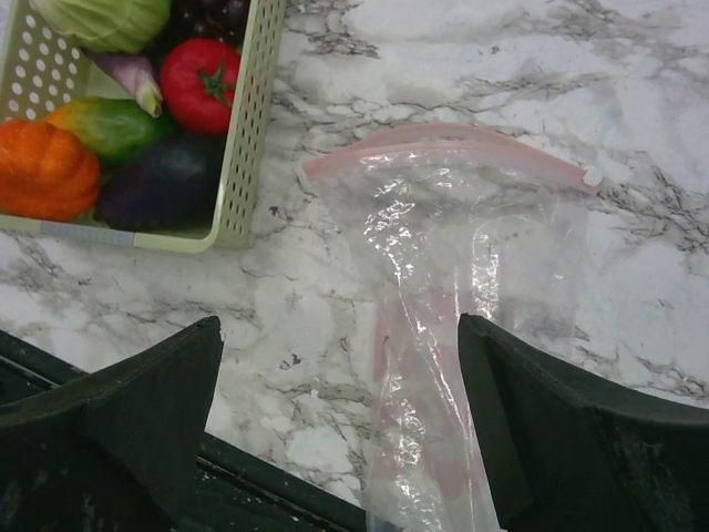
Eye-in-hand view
**Question:** Find the depth of the marble table located at (620, 89).
a: 0.742 m b: 1.484 m c: 0.371 m
**Answer:** c

**Question:** Compute the depth of the point at (26, 197) in camera coordinates.
a: 0.610 m b: 0.329 m
**Answer:** b

**Question:** Which would the camera see as farther away: the point at (130, 47) or the point at (318, 103)?
a: the point at (318, 103) b: the point at (130, 47)
**Answer:** a

**Question:** Along the viewing direction, how far away is the zip-top bag located at (443, 288)?
a: 0.375 m b: 0.740 m
**Answer:** a

**Question:** Depth reading at the point at (569, 279)?
a: 0.136 m b: 0.593 m c: 0.363 m d: 0.222 m
**Answer:** c

